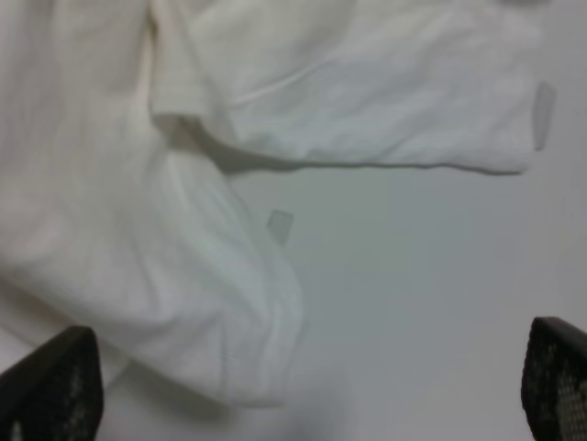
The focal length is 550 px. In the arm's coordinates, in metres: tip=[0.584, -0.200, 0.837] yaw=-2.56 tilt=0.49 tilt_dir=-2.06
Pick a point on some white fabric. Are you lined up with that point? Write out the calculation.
White fabric: at (373, 82)
Where the gripper would land: (261, 323)
Gap right in the picture ≈ 0.069 m
Gap up in the picture ≈ 0.068 m
Picture right, in the arm's axes = (cos(yaw), sin(yaw)) = (cos(-2.56), sin(-2.56)) = (-0.836, -0.549)
Picture up, in the arm's axes = (-sin(yaw), cos(yaw)) = (0.549, -0.836)
Move = gap right × picture right + gap up × picture up = 0.069 × (-0.836, -0.549) + 0.068 × (0.549, -0.836) = (-0.020, -0.095) m
New position = tip + move = (0.584, -0.200) + (-0.020, -0.095) = (0.564, -0.295) m
Distance to move = √((-0.020)² + (-0.095)²) = 0.097 m
Lined up (within 0.02 m)? 0.097 ≥ 0.02, so no
